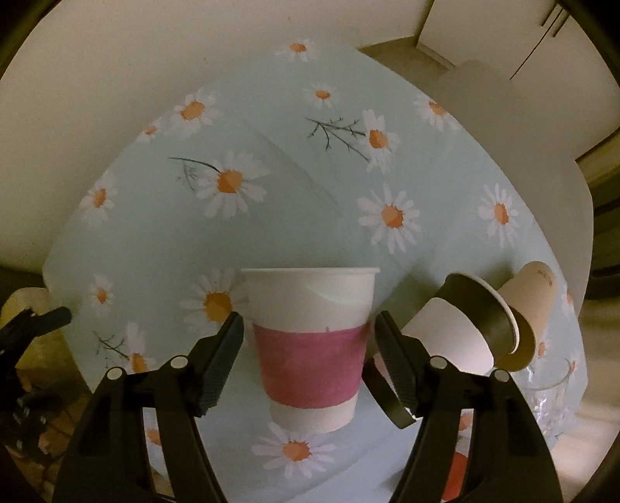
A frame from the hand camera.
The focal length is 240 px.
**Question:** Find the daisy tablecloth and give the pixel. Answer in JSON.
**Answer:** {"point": [271, 217]}

